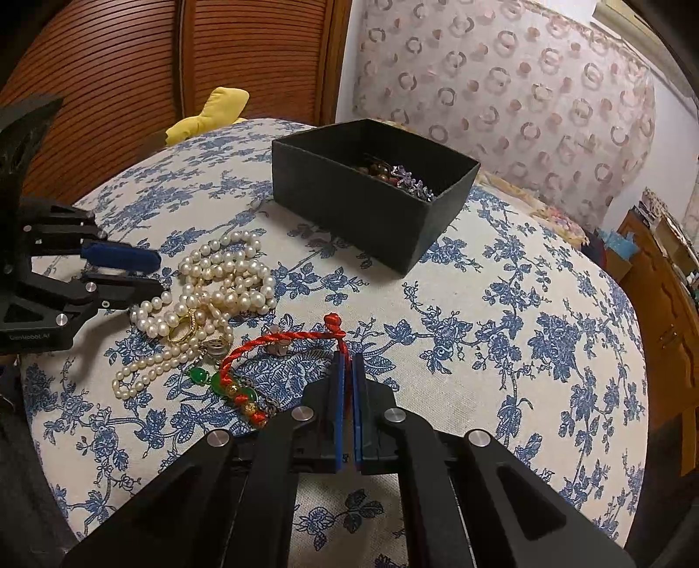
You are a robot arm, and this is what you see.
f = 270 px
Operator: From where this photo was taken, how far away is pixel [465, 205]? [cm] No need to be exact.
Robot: 26 centimeters.
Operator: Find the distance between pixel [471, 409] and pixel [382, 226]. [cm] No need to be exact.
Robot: 12 centimeters.
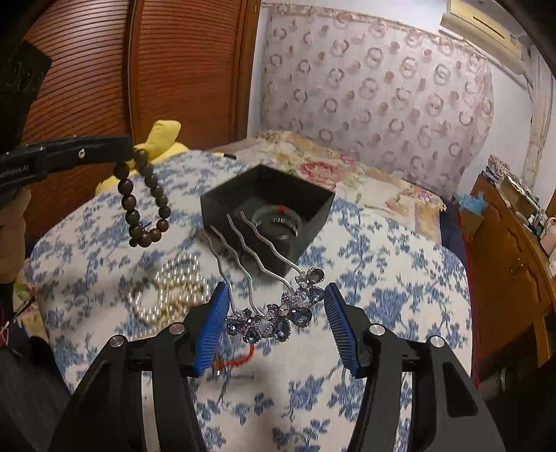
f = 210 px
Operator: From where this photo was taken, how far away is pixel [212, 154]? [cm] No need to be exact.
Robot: 48 centimeters.
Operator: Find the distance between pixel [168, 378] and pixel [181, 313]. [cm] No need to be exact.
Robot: 16 centimeters.
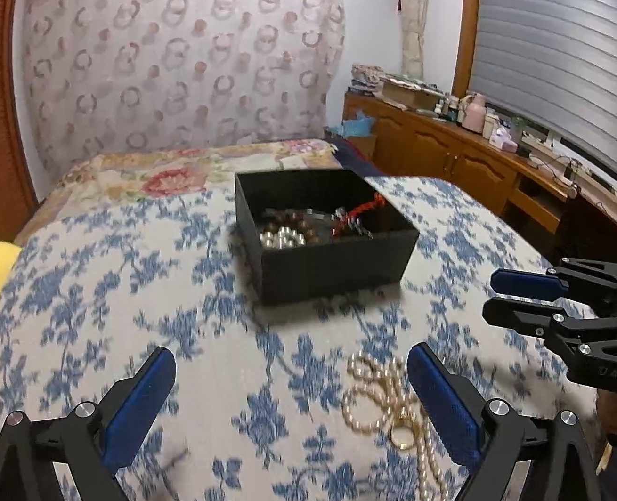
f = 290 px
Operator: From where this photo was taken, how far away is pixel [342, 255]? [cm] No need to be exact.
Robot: 20 centimeters.
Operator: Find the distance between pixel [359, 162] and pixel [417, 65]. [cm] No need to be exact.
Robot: 122 centimeters.
